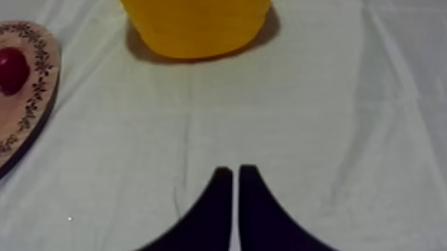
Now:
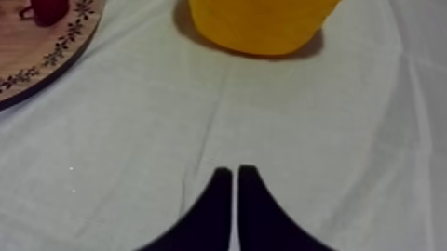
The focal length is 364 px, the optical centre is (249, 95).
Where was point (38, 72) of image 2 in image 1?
[16, 138]
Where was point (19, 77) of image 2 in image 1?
[0, 149]
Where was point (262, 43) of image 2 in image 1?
[216, 43]
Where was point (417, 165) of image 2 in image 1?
[406, 112]
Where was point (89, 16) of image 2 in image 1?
[49, 71]
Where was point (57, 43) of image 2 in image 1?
[26, 106]
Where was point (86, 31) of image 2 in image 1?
[49, 86]
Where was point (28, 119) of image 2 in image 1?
[19, 185]
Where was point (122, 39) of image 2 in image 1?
[85, 82]
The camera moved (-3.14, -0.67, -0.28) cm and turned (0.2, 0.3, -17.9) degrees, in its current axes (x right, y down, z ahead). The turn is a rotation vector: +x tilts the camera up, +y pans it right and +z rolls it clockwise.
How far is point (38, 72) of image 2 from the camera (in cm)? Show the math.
In image 1: (16, 138)
Lens distortion: too large to triangulate
Estimated depth: about 29.9 cm
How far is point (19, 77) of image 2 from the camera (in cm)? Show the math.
In image 1: (0, 149)
Lens distortion: too large to triangulate
Estimated depth: about 29.0 cm
